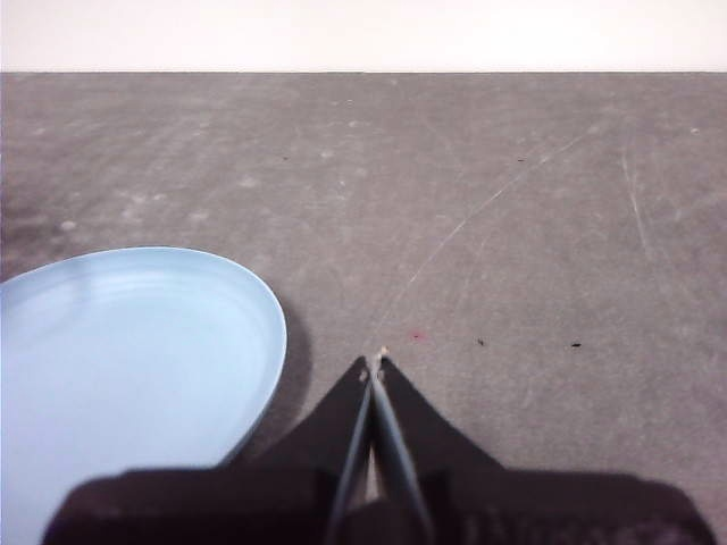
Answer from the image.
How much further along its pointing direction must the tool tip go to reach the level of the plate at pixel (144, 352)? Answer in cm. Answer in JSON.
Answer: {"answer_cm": 13.8}
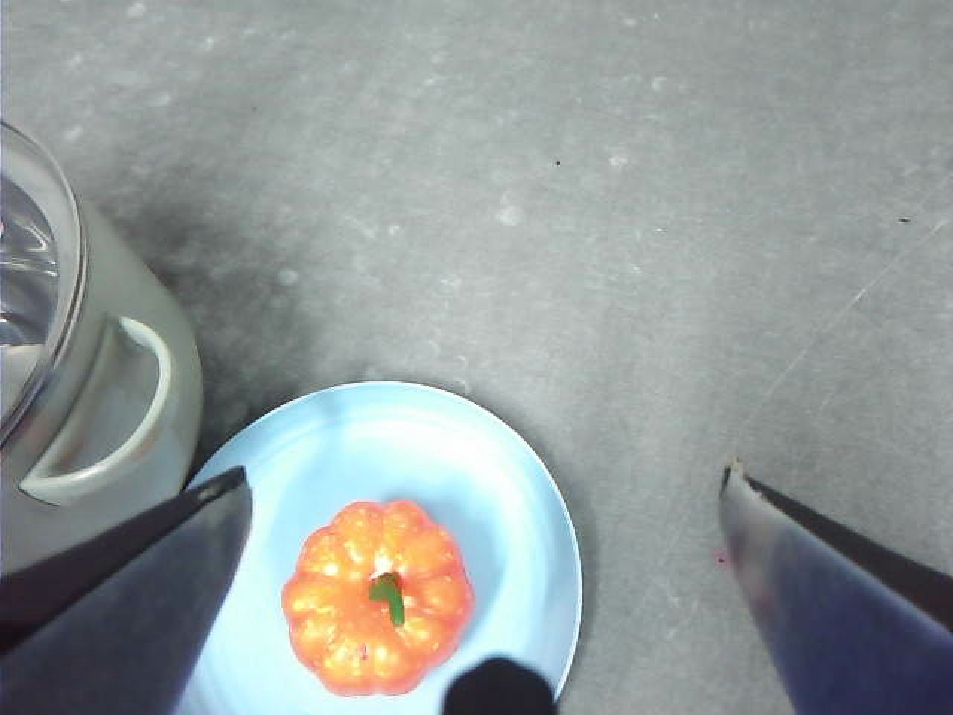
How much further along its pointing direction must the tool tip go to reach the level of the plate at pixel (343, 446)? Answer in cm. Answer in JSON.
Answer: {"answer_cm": 20.0}
